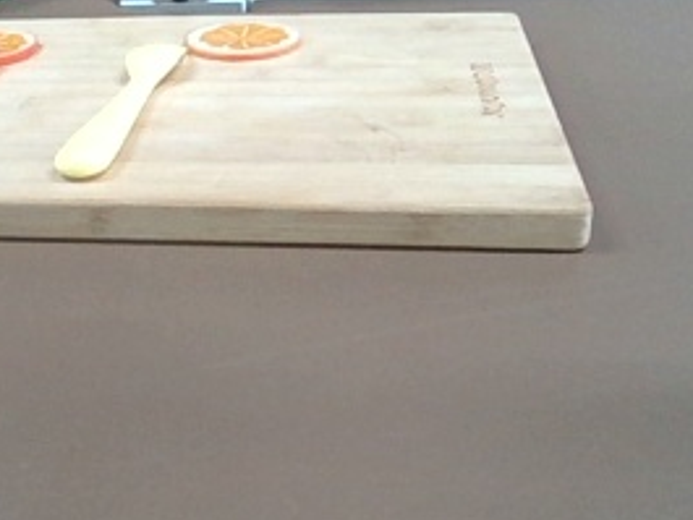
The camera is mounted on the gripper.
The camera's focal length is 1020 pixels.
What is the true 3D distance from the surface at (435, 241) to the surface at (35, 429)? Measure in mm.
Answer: 160 mm.
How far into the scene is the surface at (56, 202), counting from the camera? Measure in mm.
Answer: 365 mm.
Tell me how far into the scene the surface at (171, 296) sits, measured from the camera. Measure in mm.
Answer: 338 mm.
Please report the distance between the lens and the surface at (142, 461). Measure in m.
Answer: 0.26 m.
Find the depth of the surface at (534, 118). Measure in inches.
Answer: 17 in.
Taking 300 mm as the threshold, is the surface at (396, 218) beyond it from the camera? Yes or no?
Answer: Yes.
